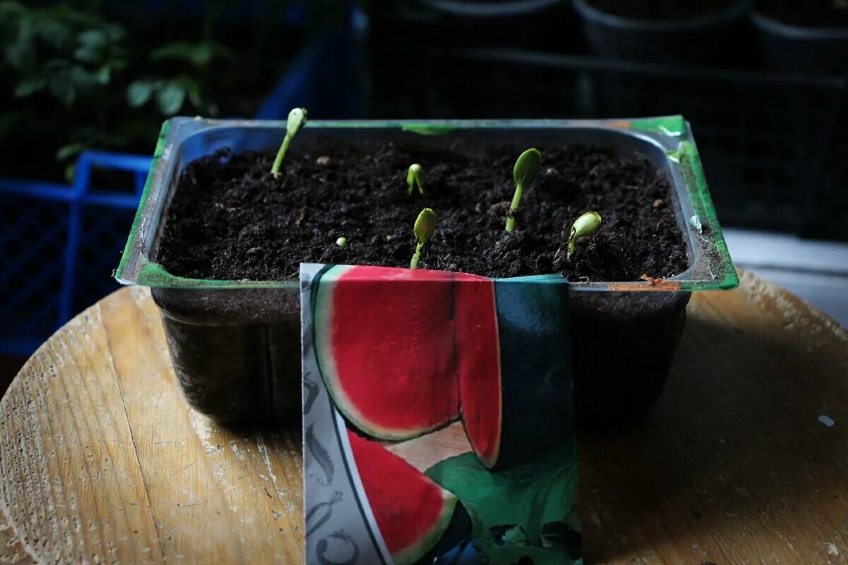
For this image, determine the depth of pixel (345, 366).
40.3 centimeters
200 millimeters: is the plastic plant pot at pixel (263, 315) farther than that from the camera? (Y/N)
Y
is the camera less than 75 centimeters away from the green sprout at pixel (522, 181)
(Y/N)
Y
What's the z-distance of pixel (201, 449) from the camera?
43.9 centimeters
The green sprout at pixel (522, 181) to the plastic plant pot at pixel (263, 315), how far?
10.2 centimeters
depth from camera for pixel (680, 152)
47.9 centimeters
